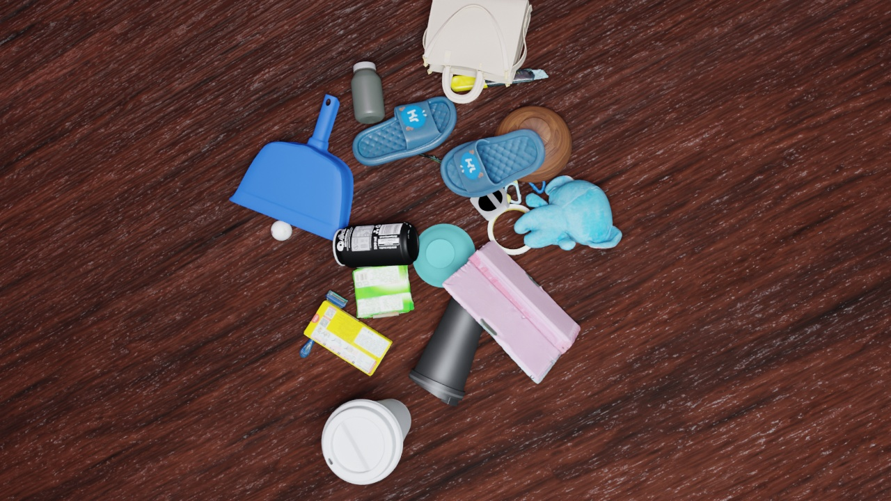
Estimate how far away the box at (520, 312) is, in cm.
110.4
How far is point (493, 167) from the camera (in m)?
1.12
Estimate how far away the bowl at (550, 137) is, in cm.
116.7
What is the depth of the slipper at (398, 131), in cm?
120.7
